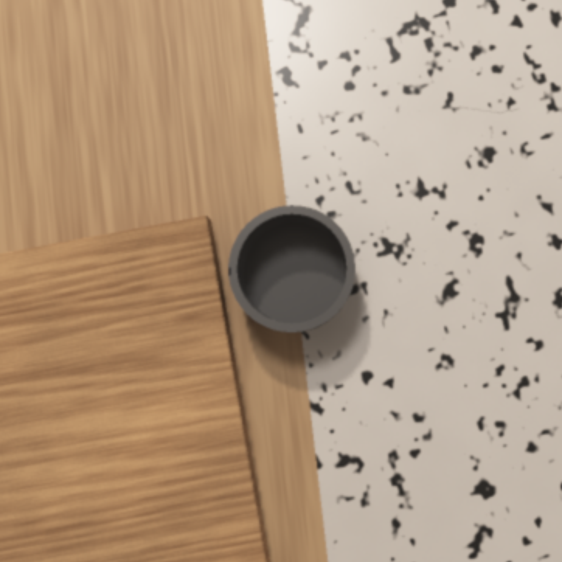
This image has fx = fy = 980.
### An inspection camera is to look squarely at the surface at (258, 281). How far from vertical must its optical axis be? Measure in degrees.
0

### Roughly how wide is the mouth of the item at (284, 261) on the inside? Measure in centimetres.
3.7

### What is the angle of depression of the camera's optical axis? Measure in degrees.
85

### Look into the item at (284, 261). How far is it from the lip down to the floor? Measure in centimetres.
2.3

